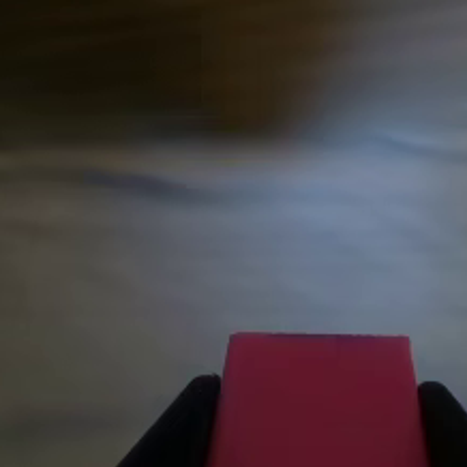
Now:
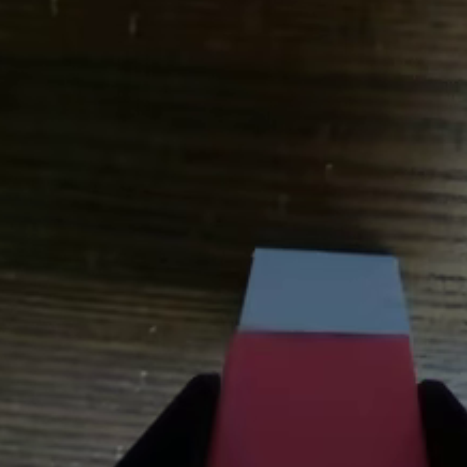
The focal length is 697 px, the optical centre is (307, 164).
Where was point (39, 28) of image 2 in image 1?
hidden
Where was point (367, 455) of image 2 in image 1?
on the gripper
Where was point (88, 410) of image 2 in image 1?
out of view
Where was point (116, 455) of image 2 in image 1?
on the gripper
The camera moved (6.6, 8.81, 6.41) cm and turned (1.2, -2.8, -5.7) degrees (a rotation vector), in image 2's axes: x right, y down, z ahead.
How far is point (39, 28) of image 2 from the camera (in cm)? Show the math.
Match in image 1: hidden, so can't triangulate
Estimated depth ≈ 11.4 cm
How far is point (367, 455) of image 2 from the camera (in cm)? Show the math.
Match in image 1: it moves with the camera, so can't triangulate
Estimated depth ≈ 7.9 cm
